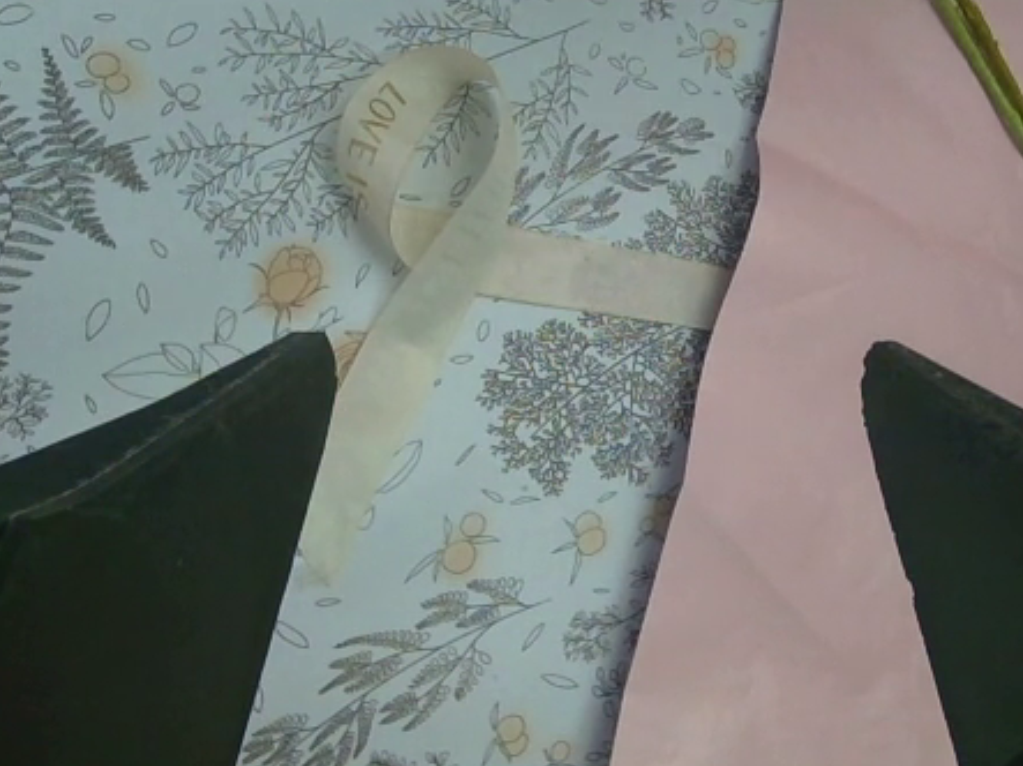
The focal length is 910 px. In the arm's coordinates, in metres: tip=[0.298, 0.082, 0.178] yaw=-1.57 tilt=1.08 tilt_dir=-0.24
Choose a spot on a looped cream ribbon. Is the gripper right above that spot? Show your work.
Looped cream ribbon: pixel (465, 254)
Spot straight below the gripper: (393, 373)
Error right in the image ≈ 0.020 m
Error up in the image ≈ 0.039 m
Image right, in the arm's axes = (cos(yaw), sin(yaw)) = (cos(-1.57), sin(-1.57)) = (0.001, -1.000)
Image up, in the arm's axes = (-sin(yaw), cos(yaw)) = (1.000, 0.001)
Move = error right × image right + error up × image up = 0.020 × (0.001, -1.000) + 0.039 × (1.000, 0.001) = (0.039, -0.020) m
Goal = tip + move = (0.298, 0.082) + (0.039, -0.020) = (0.337, 0.062) m
Distance to move = √(0.039² + (-0.020)²) = 0.044 m
Lined up (within 0.02 m)? 0.044 ≥ 0.02, so no
